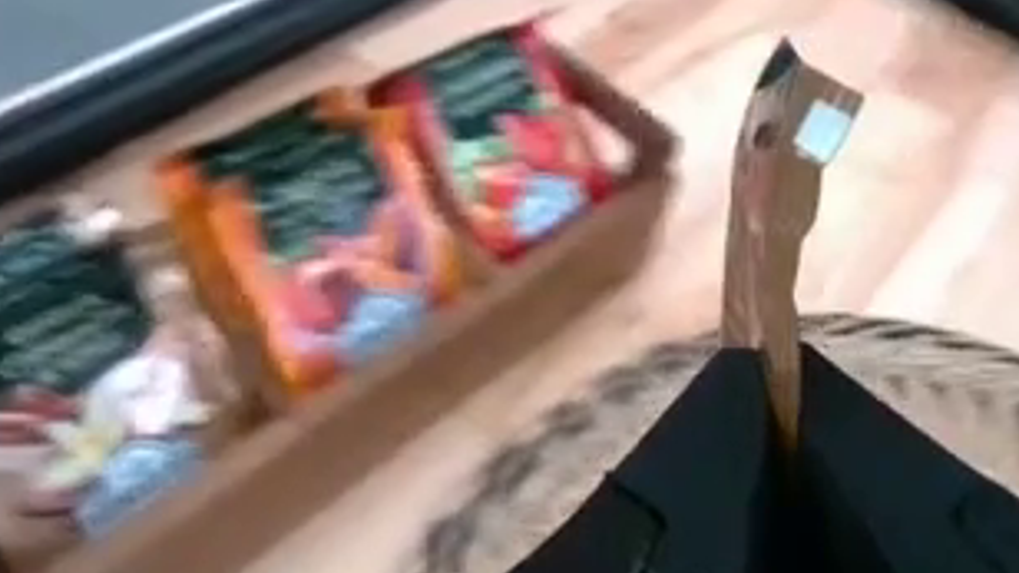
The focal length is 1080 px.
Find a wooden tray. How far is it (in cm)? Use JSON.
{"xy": [302, 455], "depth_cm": 28.7}
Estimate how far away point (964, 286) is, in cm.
46.2
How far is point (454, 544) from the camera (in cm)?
31.3
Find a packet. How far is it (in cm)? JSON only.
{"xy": [484, 97], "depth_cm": 35.8}
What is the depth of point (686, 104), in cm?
50.3
